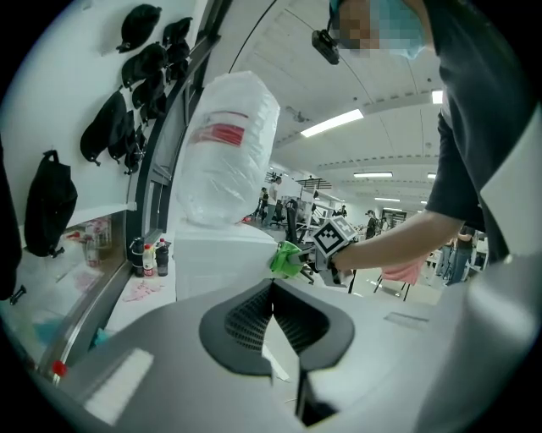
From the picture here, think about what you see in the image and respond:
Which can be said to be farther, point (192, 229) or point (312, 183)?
point (312, 183)

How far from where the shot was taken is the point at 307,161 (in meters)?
4.15

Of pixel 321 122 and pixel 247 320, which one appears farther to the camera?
pixel 321 122

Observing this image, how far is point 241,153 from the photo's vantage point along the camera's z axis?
0.29 m

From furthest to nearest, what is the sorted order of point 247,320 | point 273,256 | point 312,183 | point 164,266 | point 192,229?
point 312,183, point 164,266, point 273,256, point 192,229, point 247,320

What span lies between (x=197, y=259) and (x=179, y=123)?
160.8 centimetres

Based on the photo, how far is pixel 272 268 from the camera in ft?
1.23

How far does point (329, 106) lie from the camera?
5.406 feet

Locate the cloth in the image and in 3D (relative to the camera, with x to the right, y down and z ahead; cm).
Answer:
(284, 256), at (4.2, 12.5, 37.7)

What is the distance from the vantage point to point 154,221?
1245 mm

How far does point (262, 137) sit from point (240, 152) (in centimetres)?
9.1

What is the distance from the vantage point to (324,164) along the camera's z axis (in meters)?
4.09

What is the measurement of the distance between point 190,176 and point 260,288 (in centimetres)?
28.8

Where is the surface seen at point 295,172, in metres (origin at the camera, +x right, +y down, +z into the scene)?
(1.001, -1.775, 4.952)

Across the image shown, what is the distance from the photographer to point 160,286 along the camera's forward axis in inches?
21.36

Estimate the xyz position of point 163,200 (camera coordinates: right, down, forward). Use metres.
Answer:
(-1.363, -0.192, 1.339)

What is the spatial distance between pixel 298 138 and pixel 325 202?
8.412ft

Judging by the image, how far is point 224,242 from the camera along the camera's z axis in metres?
0.28
